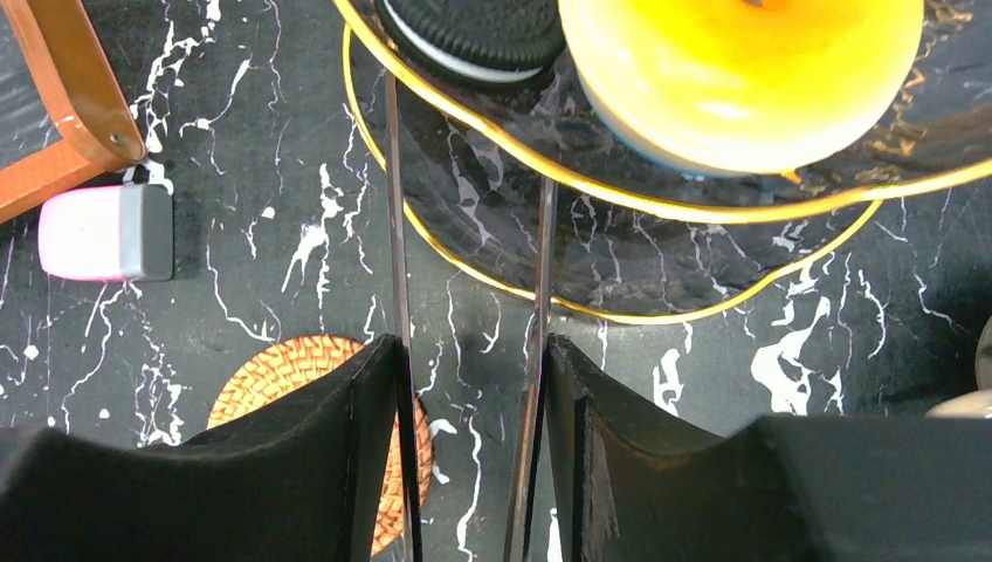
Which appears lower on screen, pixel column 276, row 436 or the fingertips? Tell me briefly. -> Pixel column 276, row 436 is lower in the 2D image.
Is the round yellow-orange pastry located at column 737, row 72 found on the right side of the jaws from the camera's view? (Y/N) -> Y
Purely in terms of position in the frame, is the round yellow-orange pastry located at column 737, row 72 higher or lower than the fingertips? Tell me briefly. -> In the frame, the round yellow-orange pastry located at column 737, row 72 appears higher than the fingertips.
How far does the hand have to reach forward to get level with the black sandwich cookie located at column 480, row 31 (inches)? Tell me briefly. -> Something like 1.0 in.
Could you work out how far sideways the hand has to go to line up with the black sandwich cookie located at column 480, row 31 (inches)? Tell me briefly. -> My estimate is 0.2 in to the right.
